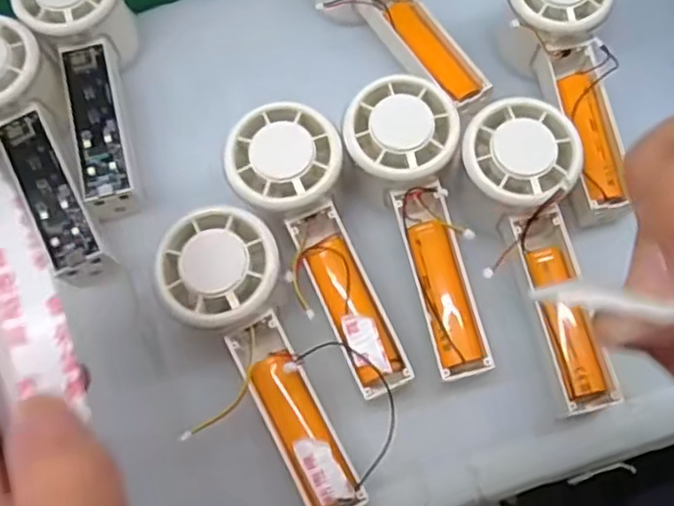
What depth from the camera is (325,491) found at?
1.022 feet

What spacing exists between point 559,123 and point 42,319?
24.5cm

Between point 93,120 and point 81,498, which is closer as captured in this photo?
point 81,498

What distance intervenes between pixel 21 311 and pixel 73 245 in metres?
0.179

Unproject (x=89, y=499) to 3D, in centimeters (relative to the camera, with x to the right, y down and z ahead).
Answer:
(-5.9, 5.9, 17.5)

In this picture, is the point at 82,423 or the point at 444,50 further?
the point at 444,50

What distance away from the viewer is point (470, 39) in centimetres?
42.6

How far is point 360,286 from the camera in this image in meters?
0.342

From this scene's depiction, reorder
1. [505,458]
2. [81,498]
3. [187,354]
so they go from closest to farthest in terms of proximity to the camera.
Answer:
[81,498], [505,458], [187,354]

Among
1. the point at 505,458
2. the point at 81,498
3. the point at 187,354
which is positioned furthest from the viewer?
the point at 187,354

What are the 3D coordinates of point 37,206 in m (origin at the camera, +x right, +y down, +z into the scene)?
(-0.155, -0.025, 0.372)

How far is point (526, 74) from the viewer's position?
1.307 feet

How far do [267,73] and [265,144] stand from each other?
0.317 ft

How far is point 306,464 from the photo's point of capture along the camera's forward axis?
31.5 centimetres

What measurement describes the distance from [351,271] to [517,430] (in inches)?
4.37

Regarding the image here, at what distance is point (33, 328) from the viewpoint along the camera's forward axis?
0.627 ft

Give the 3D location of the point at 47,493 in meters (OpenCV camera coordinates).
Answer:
(-0.068, 0.056, 0.171)

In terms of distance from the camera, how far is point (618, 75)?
422 millimetres

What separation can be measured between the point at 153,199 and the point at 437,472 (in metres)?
0.212

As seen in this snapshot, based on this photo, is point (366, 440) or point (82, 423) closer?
point (82, 423)

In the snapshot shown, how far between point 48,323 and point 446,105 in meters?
0.217

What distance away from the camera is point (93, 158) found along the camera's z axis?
379mm

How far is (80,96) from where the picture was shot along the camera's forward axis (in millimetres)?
391
